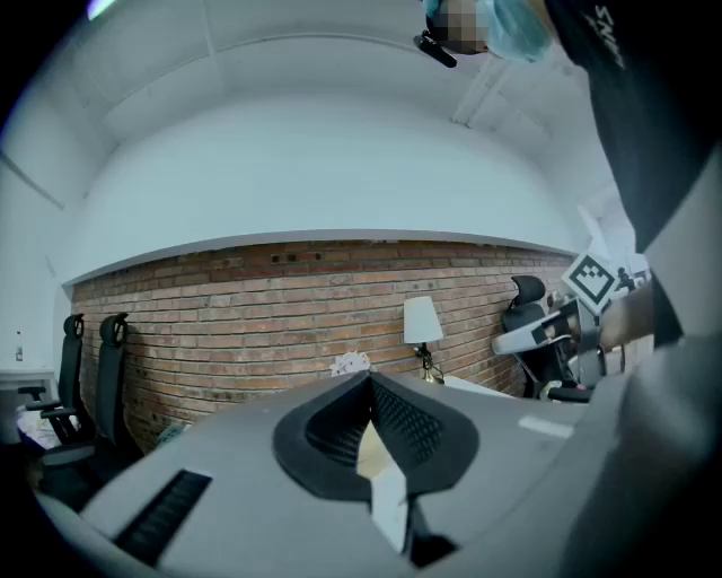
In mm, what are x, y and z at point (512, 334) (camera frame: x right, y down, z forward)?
(203, 63, 183)

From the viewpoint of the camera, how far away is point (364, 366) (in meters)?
0.596

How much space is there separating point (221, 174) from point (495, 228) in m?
1.501

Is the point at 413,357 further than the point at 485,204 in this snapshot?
No

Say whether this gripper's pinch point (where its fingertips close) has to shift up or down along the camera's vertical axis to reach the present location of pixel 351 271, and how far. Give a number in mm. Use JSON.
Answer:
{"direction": "up", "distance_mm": 129}

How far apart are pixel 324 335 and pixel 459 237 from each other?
821mm

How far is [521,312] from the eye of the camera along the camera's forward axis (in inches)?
31.17

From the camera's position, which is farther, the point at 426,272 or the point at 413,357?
the point at 426,272

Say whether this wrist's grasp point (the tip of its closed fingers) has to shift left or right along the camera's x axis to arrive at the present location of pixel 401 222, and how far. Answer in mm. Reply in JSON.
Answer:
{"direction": "right", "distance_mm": 157}

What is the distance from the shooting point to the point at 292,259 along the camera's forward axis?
0.733 m

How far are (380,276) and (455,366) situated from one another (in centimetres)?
59.0

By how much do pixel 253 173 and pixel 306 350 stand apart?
845 mm

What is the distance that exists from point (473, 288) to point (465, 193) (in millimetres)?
548

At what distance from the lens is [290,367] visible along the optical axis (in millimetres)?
632

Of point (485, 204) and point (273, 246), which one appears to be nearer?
point (273, 246)

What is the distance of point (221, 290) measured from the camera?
0.645m

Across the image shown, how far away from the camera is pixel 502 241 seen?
0.860 meters

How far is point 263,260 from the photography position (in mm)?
708

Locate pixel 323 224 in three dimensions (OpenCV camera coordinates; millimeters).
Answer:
(-155, -251, 635)

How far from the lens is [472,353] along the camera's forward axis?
783 mm

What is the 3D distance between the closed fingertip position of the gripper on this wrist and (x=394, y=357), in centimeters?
66.4

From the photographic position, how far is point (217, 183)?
592 mm

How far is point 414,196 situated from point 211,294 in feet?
3.458

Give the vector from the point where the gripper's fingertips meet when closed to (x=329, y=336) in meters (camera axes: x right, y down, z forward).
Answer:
(-0.144, 0.150, 0.578)

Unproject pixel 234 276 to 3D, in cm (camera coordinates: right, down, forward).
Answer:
(-58.6, -5.5, 67.0)
